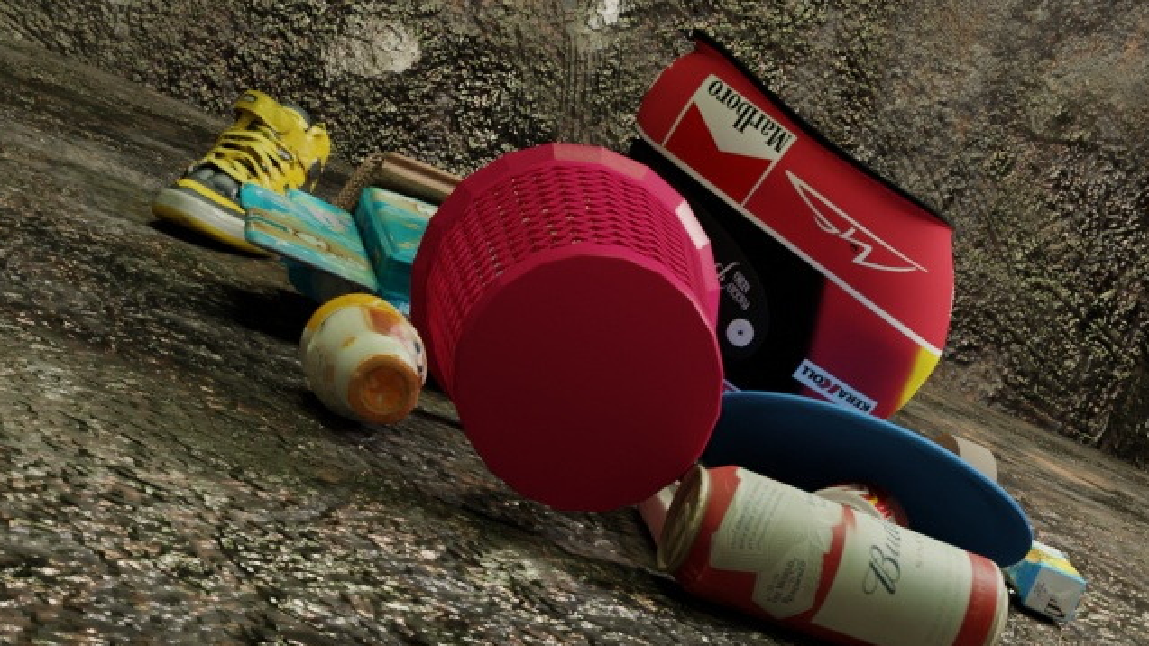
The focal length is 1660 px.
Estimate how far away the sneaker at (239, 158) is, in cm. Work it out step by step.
Edge pixels: (291, 106), (202, 236)
Physical size across the view ≈ 13.1 cm
Size in pixels = √((291 − 202)² + (236 − 106)²) = 158 px
Depth = focal length × physical size / size in pixels = 1660 × 13.1 / 158 = 137.6 cm
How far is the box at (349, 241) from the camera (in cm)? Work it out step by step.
Edge pixels: (239, 195), (430, 220)
Physical size across the view ≈ 13.2 cm
Size in pixels = √((430 − 239)² + (220 − 195)²) = 193 px
Depth = focal length × physical size / size in pixels = 1660 × 13.2 / 193 = 113.5 cm
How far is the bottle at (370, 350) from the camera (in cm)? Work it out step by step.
Edge pixels: (365, 293), (365, 425)
Physical size across the view ≈ 6.9 cm
Size in pixels = 425 − 293 = 132 px
Depth = focal length × physical size / size in pixels = 1660 × 6.9 / 132 = 86.8 cm
